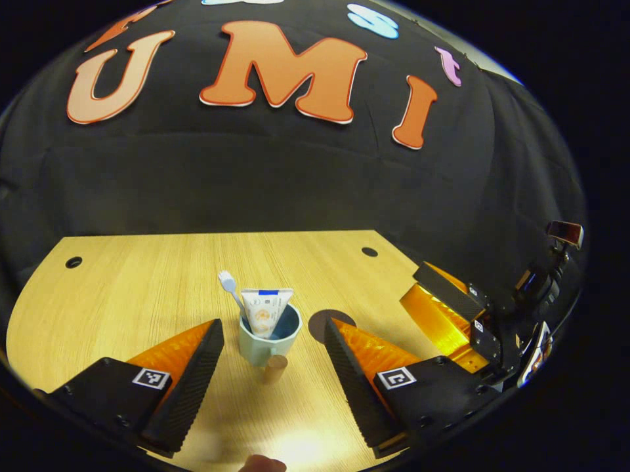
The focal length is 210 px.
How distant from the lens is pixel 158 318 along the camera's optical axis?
0.260m

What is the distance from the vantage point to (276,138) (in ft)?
1.457

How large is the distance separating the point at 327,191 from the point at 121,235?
2.040 ft

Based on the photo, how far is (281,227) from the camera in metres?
0.619

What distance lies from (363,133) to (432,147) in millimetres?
355

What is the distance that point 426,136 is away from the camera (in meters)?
0.614

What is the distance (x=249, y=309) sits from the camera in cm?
17.9

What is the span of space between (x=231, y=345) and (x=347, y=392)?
258 millimetres

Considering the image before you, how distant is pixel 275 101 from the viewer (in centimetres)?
37.6

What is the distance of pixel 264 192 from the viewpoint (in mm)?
524

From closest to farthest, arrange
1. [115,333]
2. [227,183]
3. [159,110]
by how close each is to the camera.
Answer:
1. [115,333]
2. [159,110]
3. [227,183]

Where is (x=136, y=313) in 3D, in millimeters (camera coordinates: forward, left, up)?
(249, 310, -162)

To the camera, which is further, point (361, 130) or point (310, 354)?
point (361, 130)

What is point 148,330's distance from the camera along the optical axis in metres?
0.231

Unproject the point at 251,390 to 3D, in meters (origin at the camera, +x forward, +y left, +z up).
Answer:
(0.207, 0.073, -0.245)

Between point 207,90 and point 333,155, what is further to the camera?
point 333,155

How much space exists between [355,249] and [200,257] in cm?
45.3

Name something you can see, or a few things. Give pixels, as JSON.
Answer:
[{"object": "pale blue cup", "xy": [269, 337]}]
